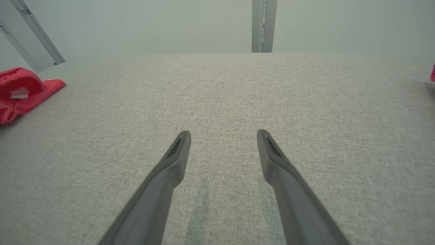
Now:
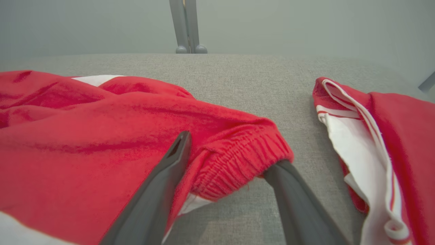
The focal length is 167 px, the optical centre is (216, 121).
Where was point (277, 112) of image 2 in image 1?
[396, 92]
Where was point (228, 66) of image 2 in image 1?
[329, 57]
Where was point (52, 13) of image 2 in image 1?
[154, 22]
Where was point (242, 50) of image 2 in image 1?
[315, 56]
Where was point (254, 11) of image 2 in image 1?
[333, 19]
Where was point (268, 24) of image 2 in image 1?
[347, 32]
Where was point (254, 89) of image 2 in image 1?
[364, 74]
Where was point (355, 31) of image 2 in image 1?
out of view
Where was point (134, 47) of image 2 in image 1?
[214, 52]
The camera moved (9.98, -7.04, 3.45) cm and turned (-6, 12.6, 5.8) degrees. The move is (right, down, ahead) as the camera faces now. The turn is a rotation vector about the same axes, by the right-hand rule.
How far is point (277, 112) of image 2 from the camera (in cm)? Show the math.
Same point in image 1: (396, 92)
Lens distortion: too large to triangulate
Estimated depth ≈ 20.7 cm
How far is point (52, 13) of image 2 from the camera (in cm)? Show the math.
Same point in image 1: (154, 22)
Lens distortion: too large to triangulate
Estimated depth ≈ 45.9 cm
